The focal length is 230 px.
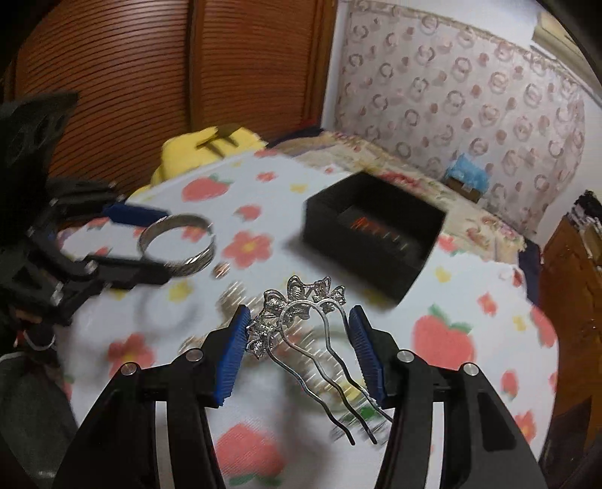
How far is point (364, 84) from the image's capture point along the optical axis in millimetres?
1648

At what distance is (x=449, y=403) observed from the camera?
0.187 ft

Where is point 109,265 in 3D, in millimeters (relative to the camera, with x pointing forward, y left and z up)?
(99, 108, -7)

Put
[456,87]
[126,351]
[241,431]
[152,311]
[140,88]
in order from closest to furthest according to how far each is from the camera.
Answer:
[241,431], [126,351], [152,311], [140,88], [456,87]

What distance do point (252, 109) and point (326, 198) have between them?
0.942 meters

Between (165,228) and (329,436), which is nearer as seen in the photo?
(329,436)

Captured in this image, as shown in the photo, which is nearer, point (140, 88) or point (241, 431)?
point (241, 431)

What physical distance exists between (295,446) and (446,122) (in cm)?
213.0

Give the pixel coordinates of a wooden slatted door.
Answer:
[150,75]

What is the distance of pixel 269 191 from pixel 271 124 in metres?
0.925

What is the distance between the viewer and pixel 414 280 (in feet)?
0.612

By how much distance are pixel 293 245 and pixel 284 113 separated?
111.4 centimetres

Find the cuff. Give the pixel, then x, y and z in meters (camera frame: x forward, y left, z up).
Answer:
[176, 245], at (0.250, 0.148, 0.011)

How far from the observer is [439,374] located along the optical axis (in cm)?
6.7

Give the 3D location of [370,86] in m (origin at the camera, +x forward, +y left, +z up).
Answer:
(1.623, -0.631, 1.514)

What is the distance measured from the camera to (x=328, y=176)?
1.294ft

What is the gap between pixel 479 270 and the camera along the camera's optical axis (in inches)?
10.13

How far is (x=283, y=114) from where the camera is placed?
1.084 metres

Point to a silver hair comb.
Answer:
(297, 312)

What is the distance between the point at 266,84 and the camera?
884 mm
